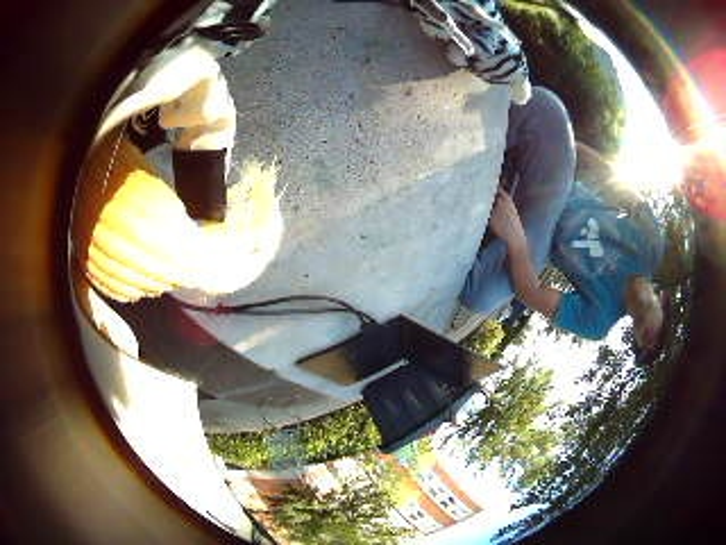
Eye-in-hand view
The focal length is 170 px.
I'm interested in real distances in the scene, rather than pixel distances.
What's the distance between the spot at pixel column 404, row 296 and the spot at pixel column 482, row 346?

Approximately 513.3 centimeters

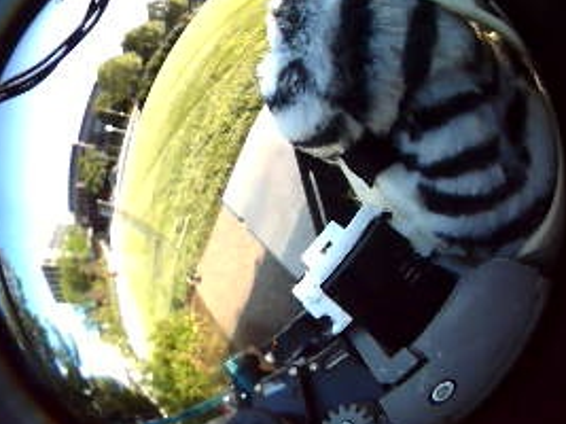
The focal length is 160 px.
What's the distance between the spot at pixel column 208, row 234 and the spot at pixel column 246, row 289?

Approximately 70.6 centimeters

